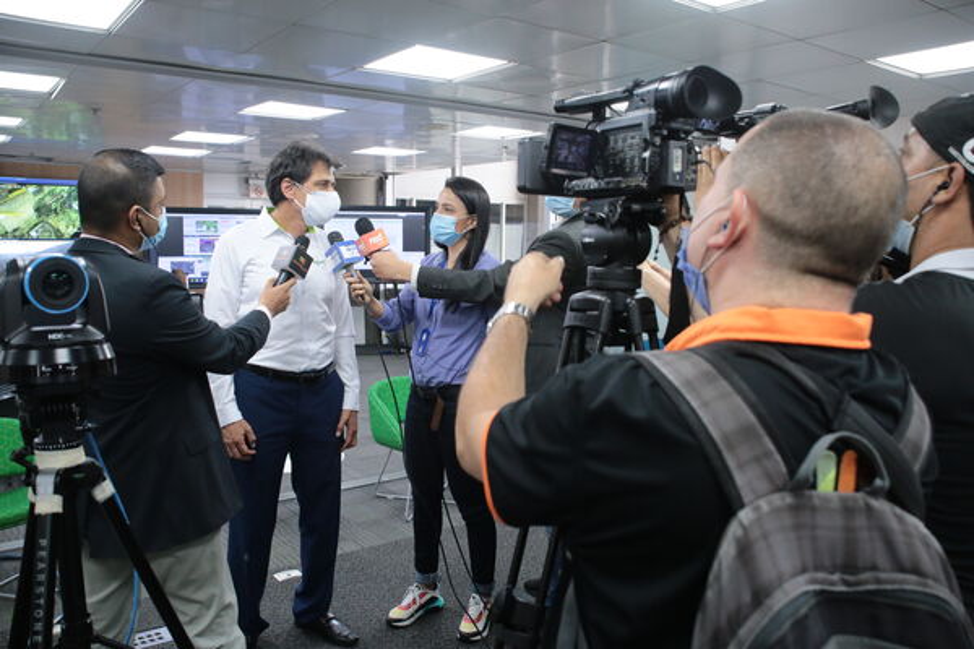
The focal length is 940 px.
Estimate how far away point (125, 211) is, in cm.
211.9
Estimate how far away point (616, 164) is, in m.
1.776
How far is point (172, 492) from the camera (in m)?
2.120
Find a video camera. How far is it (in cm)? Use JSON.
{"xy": [629, 138], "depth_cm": 175.3}
